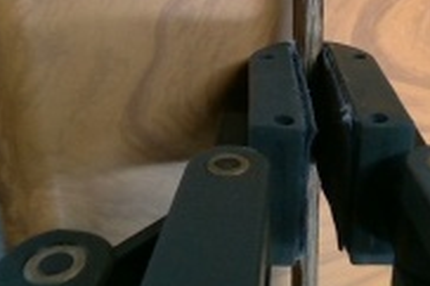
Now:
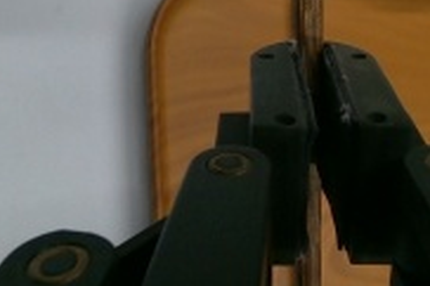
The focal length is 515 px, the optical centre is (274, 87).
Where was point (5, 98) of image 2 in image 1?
out of view
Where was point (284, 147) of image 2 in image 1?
on the gripper
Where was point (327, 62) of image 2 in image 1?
on the gripper
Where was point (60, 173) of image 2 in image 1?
out of view
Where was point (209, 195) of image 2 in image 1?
on the gripper
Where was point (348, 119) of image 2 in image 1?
on the gripper
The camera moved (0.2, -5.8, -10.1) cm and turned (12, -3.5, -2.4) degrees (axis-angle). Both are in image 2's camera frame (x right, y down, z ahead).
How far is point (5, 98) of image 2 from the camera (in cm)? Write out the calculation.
In image 1: out of view, so can't triangulate
Estimated depth ≈ 15.6 cm
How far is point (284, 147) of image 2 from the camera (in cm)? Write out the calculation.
In image 1: it moves with the camera, so can't triangulate
Estimated depth ≈ 7.6 cm
